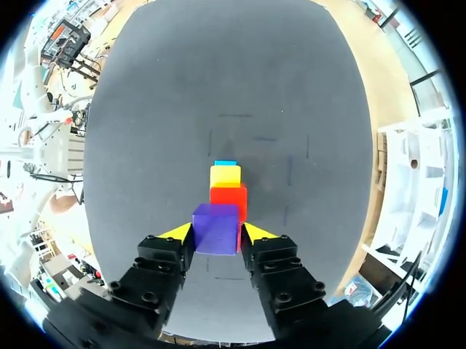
open gripper how much for the purple cube?
[a] 4.4 centimetres
[b] 6.8 centimetres
[c] 2.9 centimetres
[c] 2.9 centimetres
How far from the camera would you say the purple cube is?
[a] 9.4 centimetres
[b] 16.4 centimetres
[a] 9.4 centimetres
